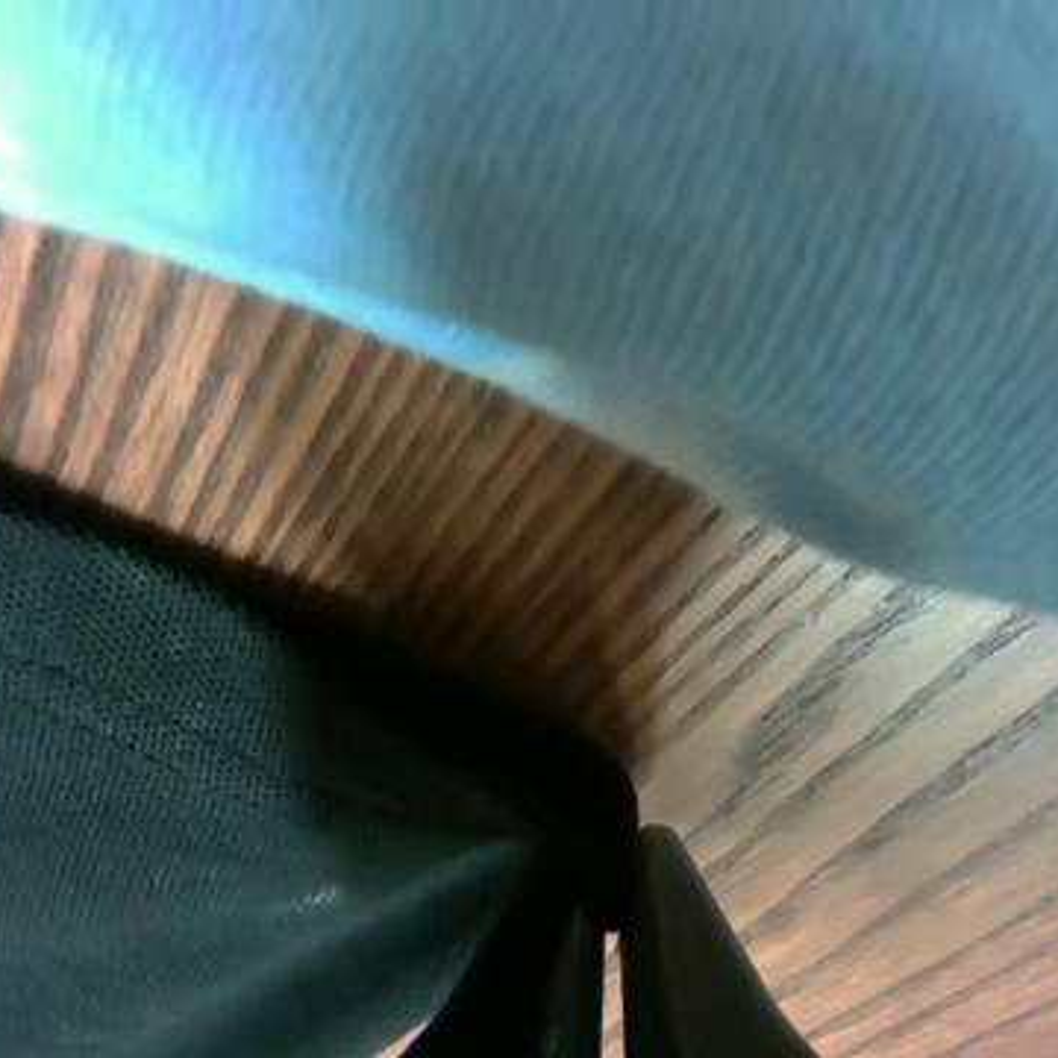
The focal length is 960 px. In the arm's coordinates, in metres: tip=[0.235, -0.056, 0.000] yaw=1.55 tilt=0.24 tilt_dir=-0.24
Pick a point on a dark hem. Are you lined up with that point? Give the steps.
Dark hem: pixel (33, 733)
Spot straight below the gripper: (612, 801)
Gap right in the picture ~ -0.060 m
Gap up in the picture ~ 0.008 m
Picture right, in the arm's axes = (cos(yaw), sin(yaw)) = (cos(1.55), sin(1.55)) = (0.021, 1.000)
Picture up, in the arm's axes = (-sin(yaw), cos(yaw)) = (-1.000, 0.021)
Move = gap right * picture right + gap up * picture up = -0.060 * (0.021, 1.000) + 0.008 * (-1.000, 0.021) = (-0.009, -0.060) m
Target = tip + move = (0.235, -0.056) + (-0.009, -0.060) = (0.226, -0.116) m
Distance to move = sqrt((-0.009)**2 + (-0.060)**2) = 0.061 m
Lined up (within 0.02 m)? 0.061 >= 0.02, so no
